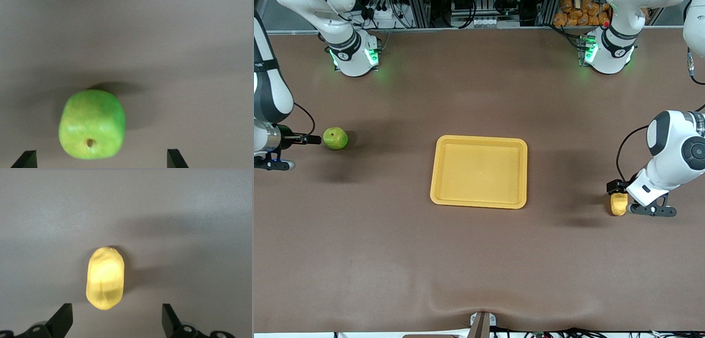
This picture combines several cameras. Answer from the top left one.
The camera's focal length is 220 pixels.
| forward gap from fingertips along the gripper's axis to the apple @ x=91, y=124 | 2.7 inches. |
| the apple @ x=91, y=124 offset from gripper (L/R) | Left by 0.6 inches. |
